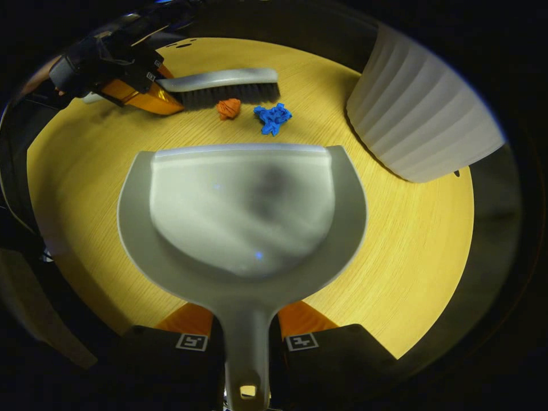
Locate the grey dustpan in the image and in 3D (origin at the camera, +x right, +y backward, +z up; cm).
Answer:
(242, 211), at (-2.8, -15.9, -0.6)

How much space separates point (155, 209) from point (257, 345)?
150 millimetres

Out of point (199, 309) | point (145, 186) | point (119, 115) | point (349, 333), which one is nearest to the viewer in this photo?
point (349, 333)

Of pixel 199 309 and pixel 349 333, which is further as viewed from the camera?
pixel 199 309

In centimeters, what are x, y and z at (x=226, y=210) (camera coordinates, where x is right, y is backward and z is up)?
(-4.2, -15.7, -0.5)

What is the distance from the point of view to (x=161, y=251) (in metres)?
0.127

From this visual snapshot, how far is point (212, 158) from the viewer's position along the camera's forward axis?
0.157m

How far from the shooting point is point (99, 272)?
0.429ft

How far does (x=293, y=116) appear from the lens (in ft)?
0.740

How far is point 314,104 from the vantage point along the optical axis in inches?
9.53

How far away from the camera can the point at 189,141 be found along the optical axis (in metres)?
0.193

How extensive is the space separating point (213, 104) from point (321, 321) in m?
0.294

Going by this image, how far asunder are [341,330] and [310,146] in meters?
0.172

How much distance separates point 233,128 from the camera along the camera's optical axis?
206 millimetres

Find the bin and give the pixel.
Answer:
(421, 125)

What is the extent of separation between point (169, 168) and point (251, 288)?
0.469 ft

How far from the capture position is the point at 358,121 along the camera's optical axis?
208 mm

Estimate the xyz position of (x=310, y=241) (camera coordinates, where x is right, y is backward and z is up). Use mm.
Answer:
(34, -159, -36)

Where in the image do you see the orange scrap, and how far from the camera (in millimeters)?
(228,108), 198 millimeters

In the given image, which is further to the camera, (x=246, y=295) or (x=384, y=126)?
(x=384, y=126)
